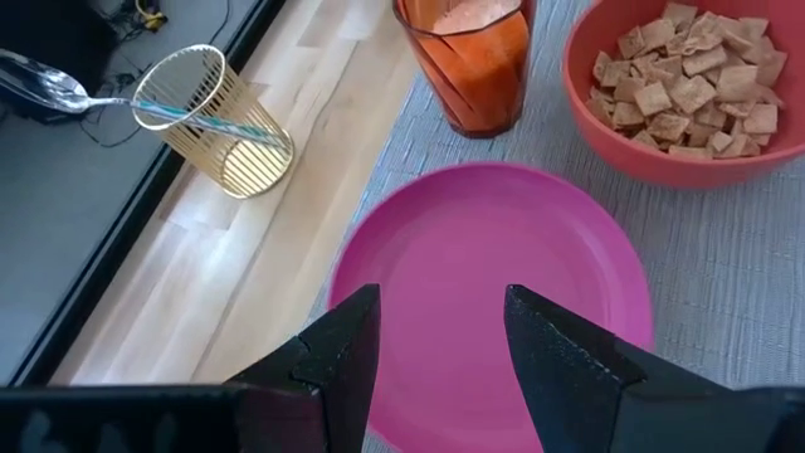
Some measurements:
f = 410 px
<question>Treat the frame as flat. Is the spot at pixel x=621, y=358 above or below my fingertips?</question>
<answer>below</answer>
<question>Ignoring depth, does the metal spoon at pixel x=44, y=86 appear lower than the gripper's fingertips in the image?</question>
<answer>no</answer>
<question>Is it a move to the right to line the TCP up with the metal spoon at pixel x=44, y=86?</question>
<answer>no</answer>
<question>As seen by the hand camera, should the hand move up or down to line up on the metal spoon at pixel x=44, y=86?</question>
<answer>up</answer>
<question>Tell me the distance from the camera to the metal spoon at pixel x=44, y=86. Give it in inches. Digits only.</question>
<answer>10.4</answer>
